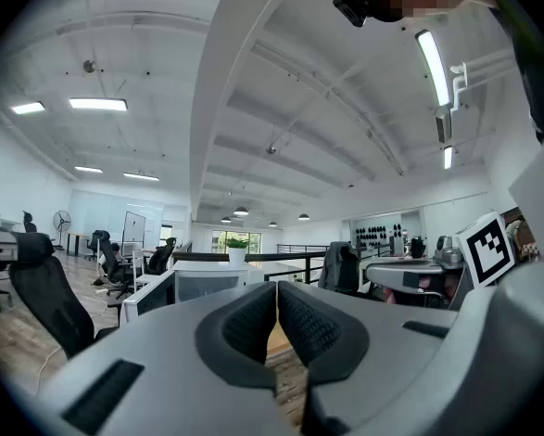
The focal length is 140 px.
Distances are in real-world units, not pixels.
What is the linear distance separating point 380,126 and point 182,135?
518.1cm

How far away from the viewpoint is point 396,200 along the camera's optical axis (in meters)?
4.798

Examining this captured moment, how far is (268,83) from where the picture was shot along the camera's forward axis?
196.6cm

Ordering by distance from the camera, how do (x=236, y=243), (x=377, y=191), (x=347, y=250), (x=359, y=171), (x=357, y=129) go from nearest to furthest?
(x=236, y=243)
(x=347, y=250)
(x=357, y=129)
(x=359, y=171)
(x=377, y=191)

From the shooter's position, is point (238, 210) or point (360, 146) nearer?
point (360, 146)

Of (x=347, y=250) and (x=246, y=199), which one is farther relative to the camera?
(x=246, y=199)

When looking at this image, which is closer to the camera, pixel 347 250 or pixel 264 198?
pixel 347 250

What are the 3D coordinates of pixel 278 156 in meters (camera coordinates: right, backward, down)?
(0.206, -4.388, -2.043)

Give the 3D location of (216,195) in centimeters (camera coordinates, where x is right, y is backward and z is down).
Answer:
(-283.1, -683.1, -114.5)

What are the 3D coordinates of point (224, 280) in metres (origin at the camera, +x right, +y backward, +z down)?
(-0.257, -0.711, 0.341)

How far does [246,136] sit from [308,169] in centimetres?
260.7

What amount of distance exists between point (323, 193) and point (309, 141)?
4167 mm

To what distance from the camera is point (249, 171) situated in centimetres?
534.2

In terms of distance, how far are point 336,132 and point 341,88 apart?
1.436 metres

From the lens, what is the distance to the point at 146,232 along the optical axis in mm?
4696

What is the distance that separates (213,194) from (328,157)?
5.549 metres

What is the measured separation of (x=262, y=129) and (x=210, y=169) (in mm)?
2698

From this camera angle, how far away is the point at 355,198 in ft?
19.651

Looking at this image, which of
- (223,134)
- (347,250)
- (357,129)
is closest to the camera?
(347,250)

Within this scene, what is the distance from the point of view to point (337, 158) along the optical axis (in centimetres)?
388.4

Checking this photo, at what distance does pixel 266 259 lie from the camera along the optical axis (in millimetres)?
1631

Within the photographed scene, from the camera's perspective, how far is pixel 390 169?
434.2 cm

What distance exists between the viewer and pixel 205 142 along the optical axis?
1.400 metres
